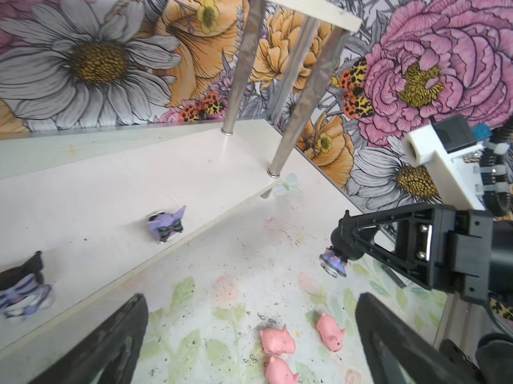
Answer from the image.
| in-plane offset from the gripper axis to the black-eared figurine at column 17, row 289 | 190 millimeters to the left, 62 millimeters down |
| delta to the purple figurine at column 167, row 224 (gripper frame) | 105 millimeters to the left, 75 millimeters down, 161 millimeters forward |
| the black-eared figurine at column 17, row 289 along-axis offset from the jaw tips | 62 millimeters |
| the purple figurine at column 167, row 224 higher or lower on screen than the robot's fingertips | higher |
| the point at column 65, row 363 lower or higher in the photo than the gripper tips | lower |
